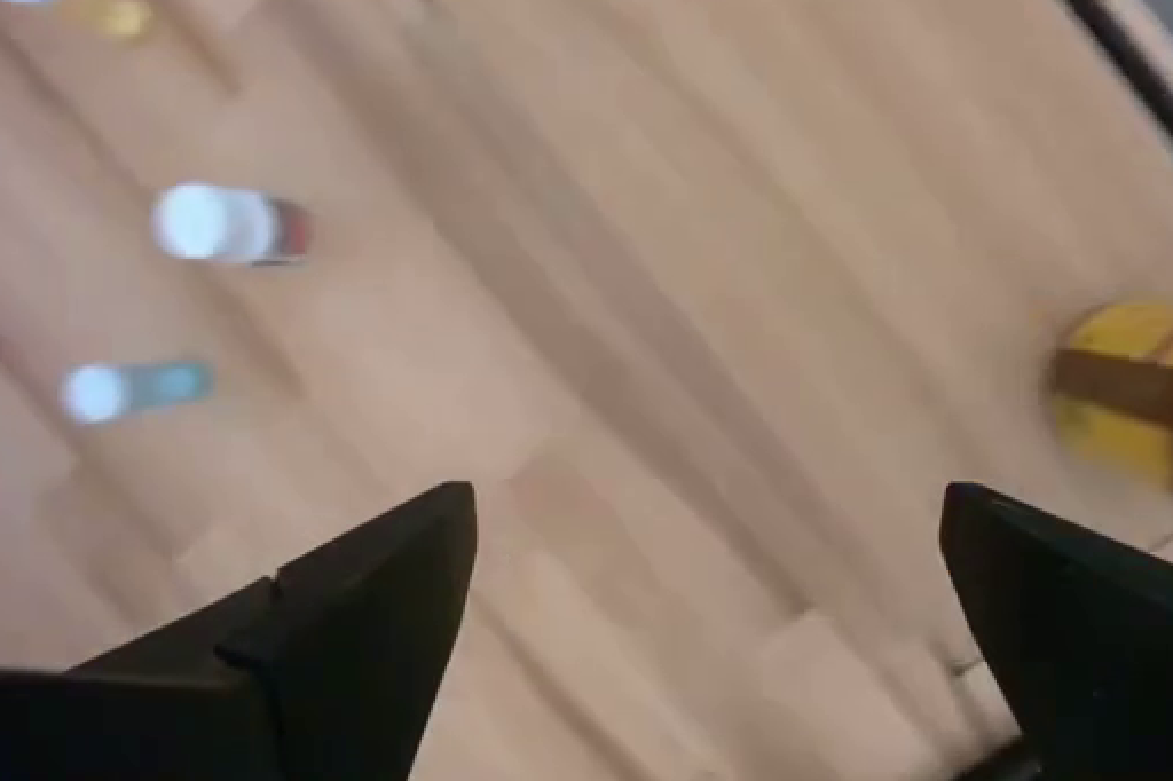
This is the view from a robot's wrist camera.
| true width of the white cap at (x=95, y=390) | 32 mm |
